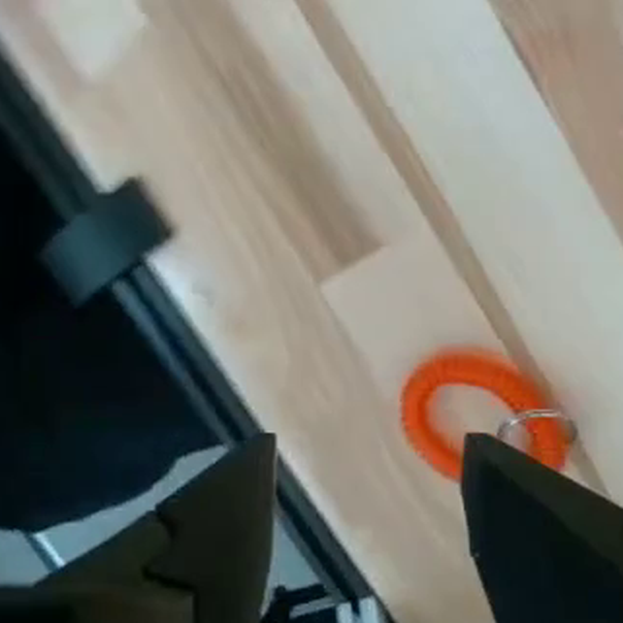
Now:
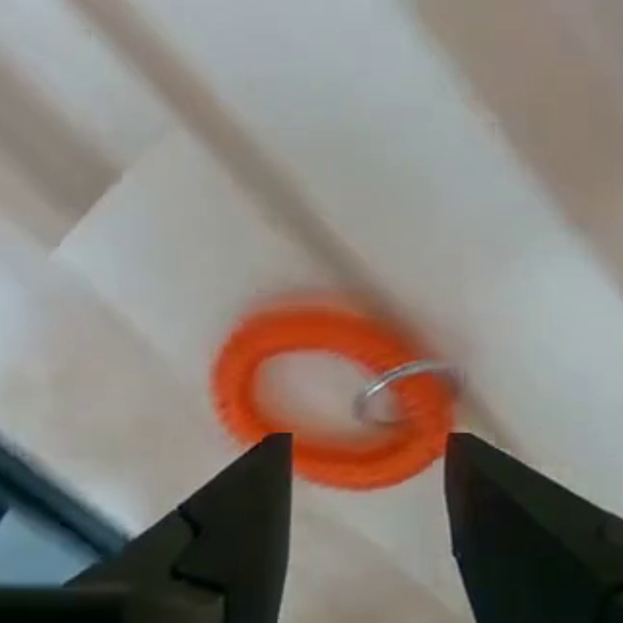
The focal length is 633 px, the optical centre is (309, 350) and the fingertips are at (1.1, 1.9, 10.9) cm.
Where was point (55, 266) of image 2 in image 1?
[320, 296]
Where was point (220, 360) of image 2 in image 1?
[410, 379]
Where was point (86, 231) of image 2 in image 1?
[348, 279]
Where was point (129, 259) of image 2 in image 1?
[368, 299]
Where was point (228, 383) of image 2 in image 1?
[412, 396]
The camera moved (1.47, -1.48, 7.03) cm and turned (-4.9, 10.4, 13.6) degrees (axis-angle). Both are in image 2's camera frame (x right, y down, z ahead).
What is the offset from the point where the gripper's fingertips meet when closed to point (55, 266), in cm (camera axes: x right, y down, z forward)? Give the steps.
In image 1: (320, 296)
Lens distortion: small
With the camera's turn undone = (320, 296) rotated by (4.9, -10.4, -13.6) degrees = (185, 253)
Parallax in x = 185 − 55 = 130 px
Pixels from centre = 185 − 309 = -124 px
Depth = (focal length × move right − pixels from centre × move ahead) ÷ parallax = (633 × 1.47 − (-124) × 7.03) ÷ 130 = (930.51 − (-871.72)) ÷ 130 = 1802.23 ÷ 130 = 13.9 cm
Right of the camera = (x − centre x) × depth ÷ focal length = (55 − 309) × 13.9 ÷ 633 = -5.6 cm
Down from the camera = (y − centre y) × depth ÷ focal length = (266 − 350) × 13.9 ÷ 633 = -1.8 cm
Offset = (right, down, depth) − fingertips = (-5.6, -1.8, 13.9) − (1.1, 1.9, 10.9) = (-6.7, -3.7, 3.0) cm
Would closing now pinch that exact spot? no
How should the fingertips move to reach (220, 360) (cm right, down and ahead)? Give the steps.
In image 1: (410, 379)
Lens distortion: small
With the camera's turn undone = (410, 379) rotated by (4.9, -10.4, -13.6) degrees = (293, 314)
Parallax in x = 293 − 220 = 73 px
Pixels from centre = 293 − 309 = -16 px
Depth = (focal length × move right − pixels from centre × move ahead) ÷ parallax = (633 × 1.47 − (-16) × 7.03) ÷ 73 = (930.51 − (-112.48)) ÷ 73 = 1042.99 ÷ 73 = 14.3 cm
Right of the camera = (x − centre x) × depth ÷ focal length = (220 − 309) × 14.3 ÷ 633 = -2.0 cm
Down from the camera = (y − centre y) × depth ÷ focal length = (360 − 350) × 14.3 ÷ 633 = 0.2 cm
Offset = (right, down, depth) − fingertips = (-2.0, 0.2, 14.3) − (1.1, 1.9, 10.9) = (-3.1, -1.7, 3.4) cm
Would closing now pinch that exact spot? no
